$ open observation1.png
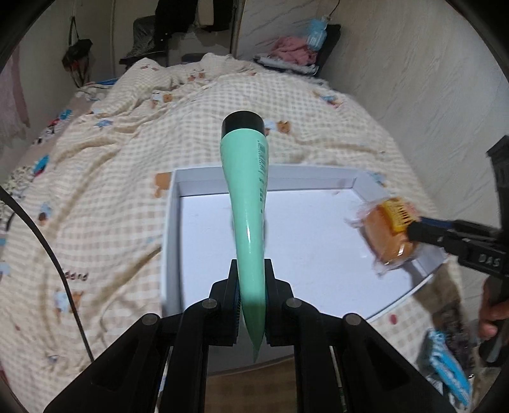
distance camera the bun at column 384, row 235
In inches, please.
Roughly 6.4 inches.

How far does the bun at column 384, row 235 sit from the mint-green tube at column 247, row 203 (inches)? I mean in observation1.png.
Best guess: 6.2 inches.

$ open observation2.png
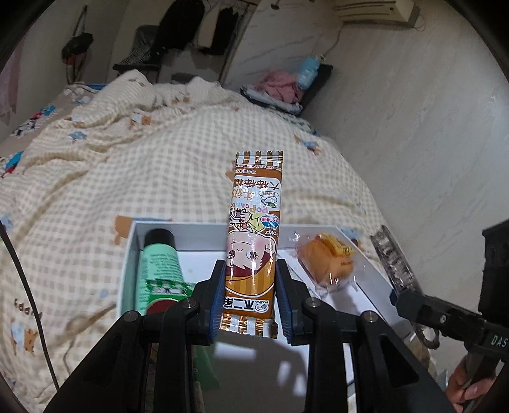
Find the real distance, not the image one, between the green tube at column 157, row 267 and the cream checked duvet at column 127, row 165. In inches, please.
It comes to 7.9 inches.

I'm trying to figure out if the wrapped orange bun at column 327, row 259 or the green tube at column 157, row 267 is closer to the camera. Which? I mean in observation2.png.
The green tube is closer.

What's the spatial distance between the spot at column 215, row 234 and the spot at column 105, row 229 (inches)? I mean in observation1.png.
About 5.4 inches, straight-line.

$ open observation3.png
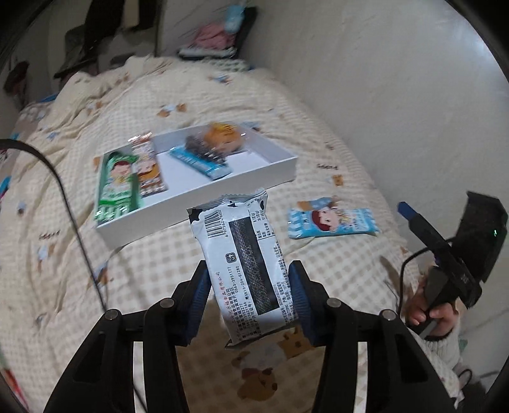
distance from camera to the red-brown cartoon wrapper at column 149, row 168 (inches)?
I'd estimate 10.1 inches.

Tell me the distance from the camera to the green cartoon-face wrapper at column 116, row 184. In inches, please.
7.8 inches from the camera.

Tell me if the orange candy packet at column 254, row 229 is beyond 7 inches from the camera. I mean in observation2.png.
no

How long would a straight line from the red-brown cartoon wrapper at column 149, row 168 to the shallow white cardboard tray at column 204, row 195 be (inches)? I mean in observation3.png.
About 4.6 inches apart.

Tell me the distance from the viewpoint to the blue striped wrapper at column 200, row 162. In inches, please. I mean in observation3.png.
I'd say 11.0 inches.

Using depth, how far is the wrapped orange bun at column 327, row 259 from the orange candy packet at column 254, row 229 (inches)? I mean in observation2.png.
Somewhere around 5.0 inches.

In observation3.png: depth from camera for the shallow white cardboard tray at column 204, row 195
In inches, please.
That's 8.2 inches.

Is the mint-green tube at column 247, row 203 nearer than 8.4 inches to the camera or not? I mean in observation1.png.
yes

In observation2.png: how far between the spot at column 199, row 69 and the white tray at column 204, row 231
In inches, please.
It's about 93.6 inches.

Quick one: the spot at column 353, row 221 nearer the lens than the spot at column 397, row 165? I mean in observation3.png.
yes

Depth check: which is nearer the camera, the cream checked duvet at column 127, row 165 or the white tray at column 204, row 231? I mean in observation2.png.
It looks like the white tray is nearer.

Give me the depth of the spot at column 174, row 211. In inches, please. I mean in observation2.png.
It's 8.2 inches away.

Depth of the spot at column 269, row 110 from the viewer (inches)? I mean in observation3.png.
Estimated at 19.4 inches.

